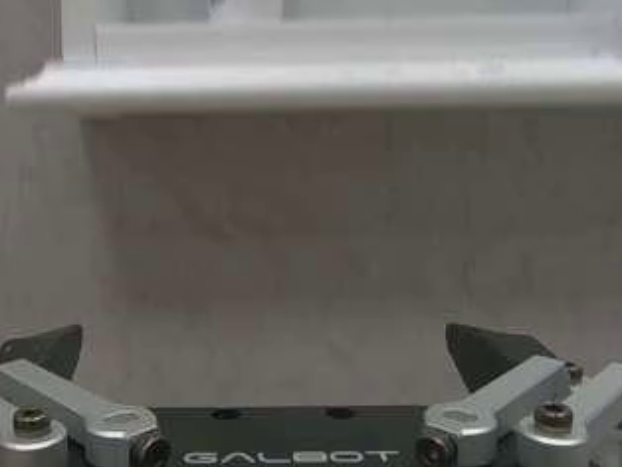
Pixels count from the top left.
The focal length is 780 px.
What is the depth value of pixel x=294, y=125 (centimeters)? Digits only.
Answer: 48.7
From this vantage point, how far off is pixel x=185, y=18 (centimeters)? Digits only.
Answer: 47.2
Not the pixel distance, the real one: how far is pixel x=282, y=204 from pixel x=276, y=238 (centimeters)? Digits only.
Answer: 2.2
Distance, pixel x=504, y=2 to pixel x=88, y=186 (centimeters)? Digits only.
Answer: 28.1
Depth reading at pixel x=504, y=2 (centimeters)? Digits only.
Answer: 47.7
